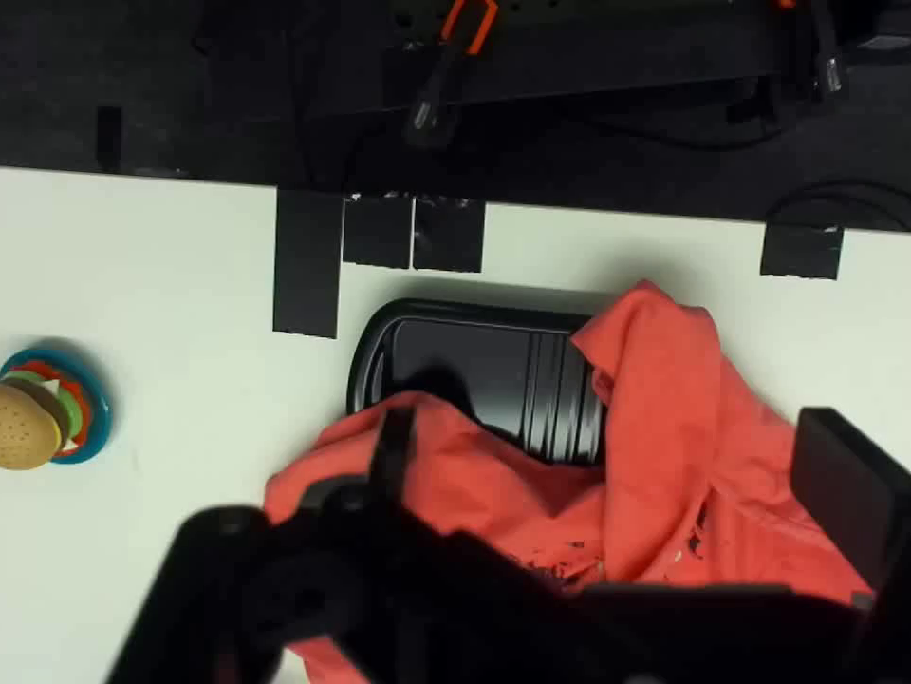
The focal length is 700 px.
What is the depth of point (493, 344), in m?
0.509
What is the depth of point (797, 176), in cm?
116.4
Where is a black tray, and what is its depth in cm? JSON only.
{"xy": [489, 357], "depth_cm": 51.2}
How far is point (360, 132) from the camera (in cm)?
124.5
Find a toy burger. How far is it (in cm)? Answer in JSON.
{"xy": [38, 416], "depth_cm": 50.2}
